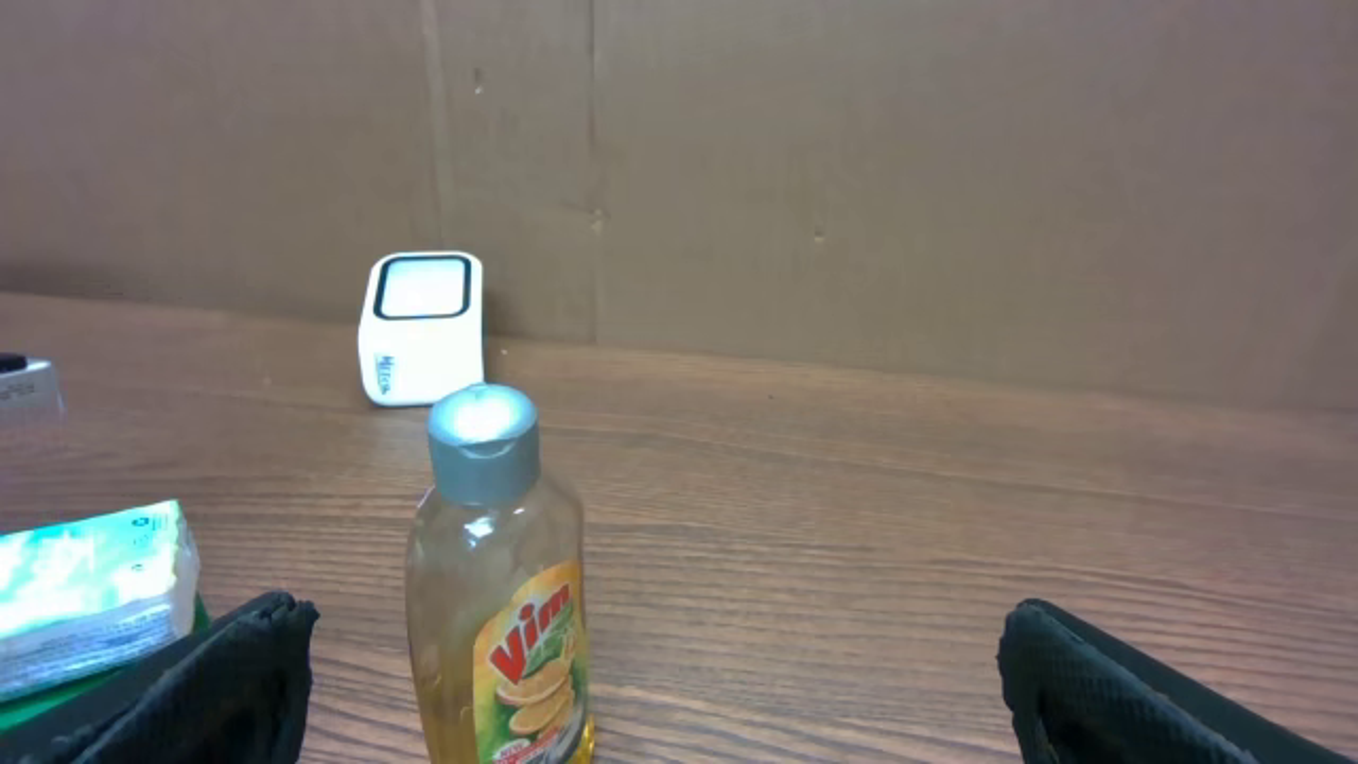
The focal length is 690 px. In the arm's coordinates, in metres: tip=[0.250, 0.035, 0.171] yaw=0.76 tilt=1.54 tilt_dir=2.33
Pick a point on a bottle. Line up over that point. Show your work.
Bottle: pixel (493, 554)
Going straight down, the gripper lands: below the image
Gap right in the image ≈ -0.050 m
Gap up in the image ≈ 0.084 m
Image right, in the arm's axes = (cos(yaw), sin(yaw)) = (cos(0.76), sin(0.76)) = (0.725, 0.689)
Image up, in the arm's axes = (-sin(yaw), cos(yaw)) = (-0.689, 0.725)
Move = gap right × image right + gap up × image up = -0.050 × (0.725, 0.689) + 0.084 × (-0.689, 0.725) = (-0.094, 0.026) m
Target = tip + move = (0.250, 0.035) + (-0.094, 0.026) = (0.156, 0.061) m
Distance to move = √((-0.094)² + 0.026²) = 0.098 m
Lined up already (within 0.02 m)? 0.098 ≥ 0.02, so no
